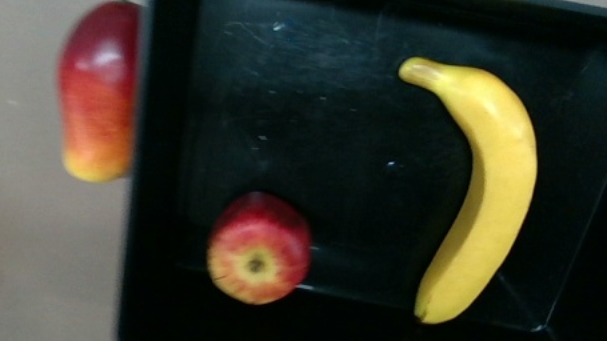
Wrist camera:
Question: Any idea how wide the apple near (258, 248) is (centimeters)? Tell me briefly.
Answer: The apple near (258, 248) measures 6.9 cm across.

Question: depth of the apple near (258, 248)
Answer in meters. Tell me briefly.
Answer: The distance from the camera to the apple near (258, 248) is 0.328 m.

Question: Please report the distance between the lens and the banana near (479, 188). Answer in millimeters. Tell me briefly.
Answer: The camera sees the banana near (479, 188) at a depth of 342 mm.

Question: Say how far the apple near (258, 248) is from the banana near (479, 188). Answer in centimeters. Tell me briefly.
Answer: distance from the apple near (258, 248) to the banana near (479, 188) is roughly 15.2 cm

